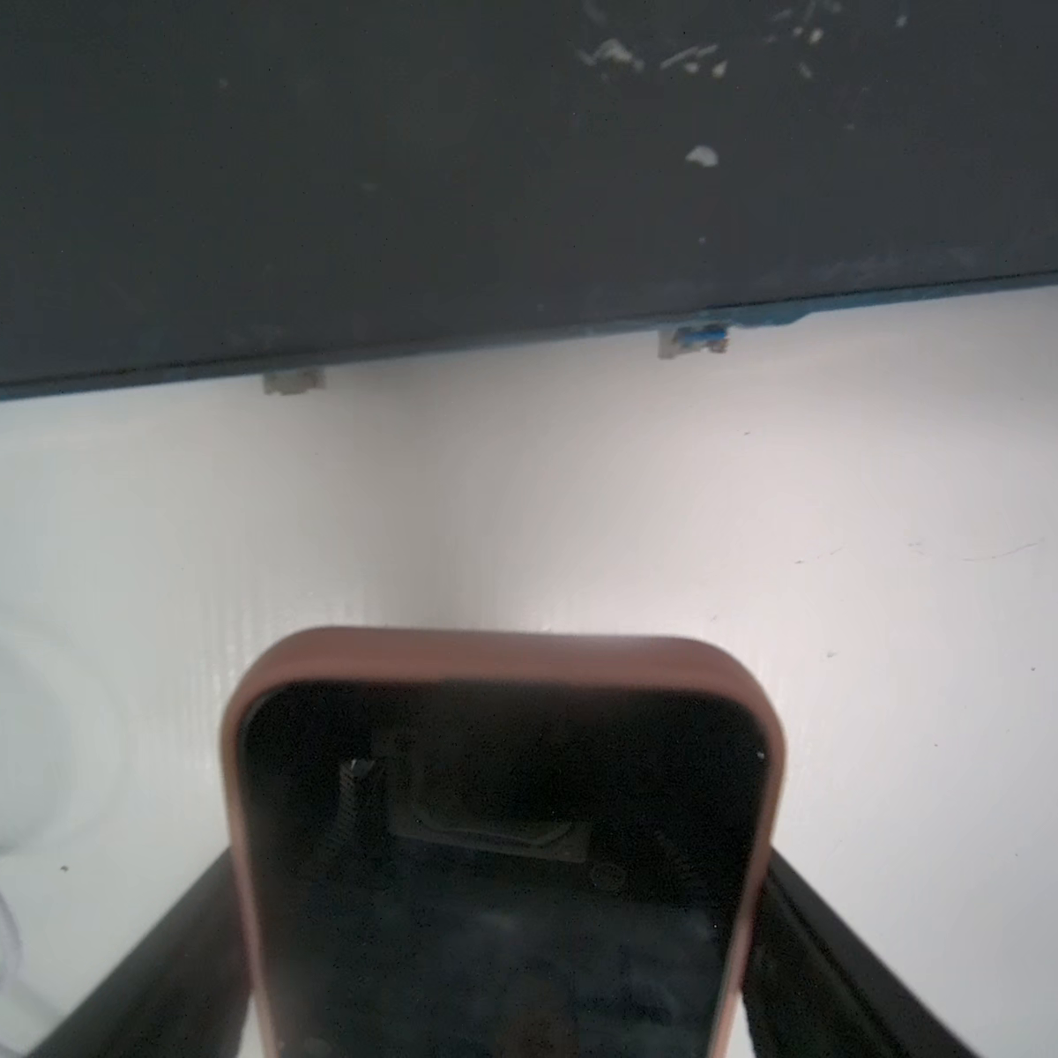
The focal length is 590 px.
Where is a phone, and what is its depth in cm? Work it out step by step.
Pixel: (503, 806)
Edges: (233, 843), (768, 843)
Apparent span = 768 − 233 = 535 px
Actual span ≈ 7.2 cm
Depth = focal length × actual span / apparent span = 590 × 7.2 / 535 = 7.9 cm
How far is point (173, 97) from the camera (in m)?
0.10
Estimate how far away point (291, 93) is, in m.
0.11
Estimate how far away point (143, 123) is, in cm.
10.5
